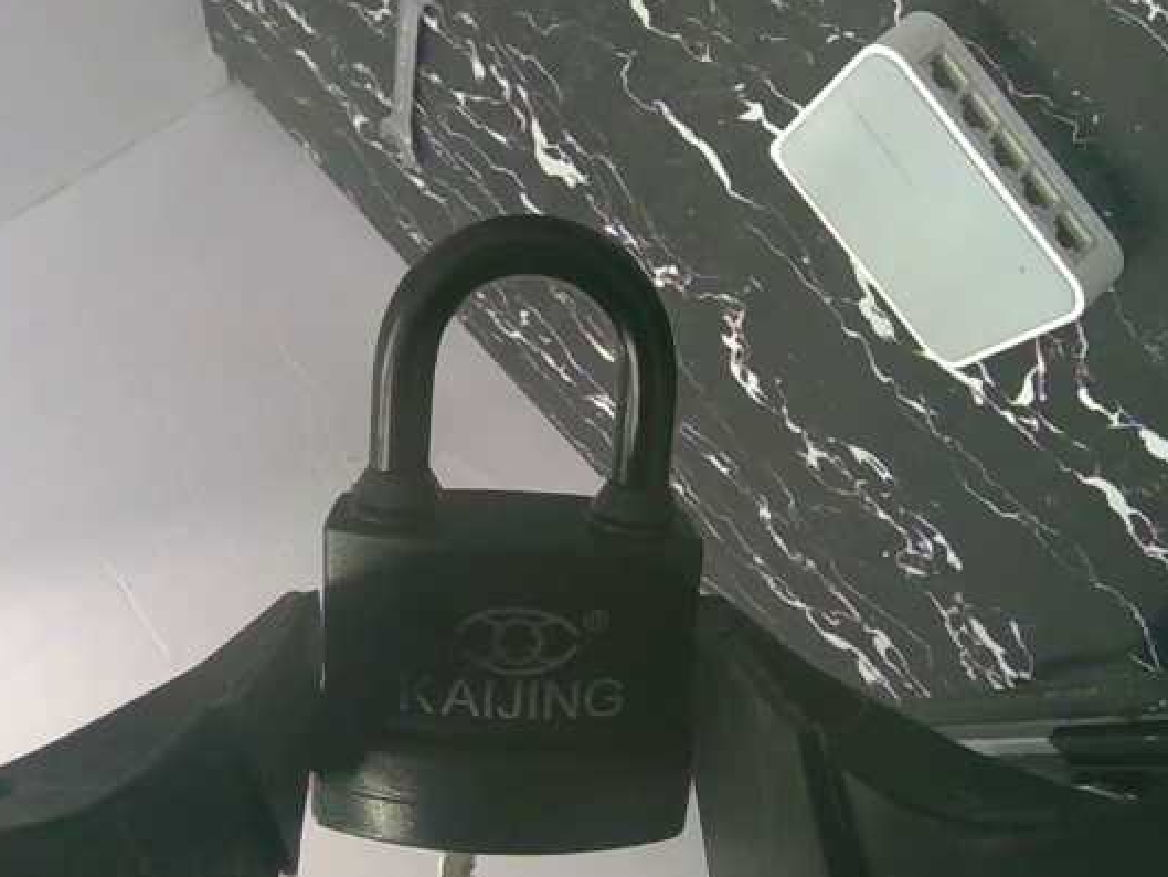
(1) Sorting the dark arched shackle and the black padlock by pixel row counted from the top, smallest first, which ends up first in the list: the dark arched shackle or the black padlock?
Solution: the dark arched shackle
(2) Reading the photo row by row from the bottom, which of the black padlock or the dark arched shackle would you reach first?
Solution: the black padlock
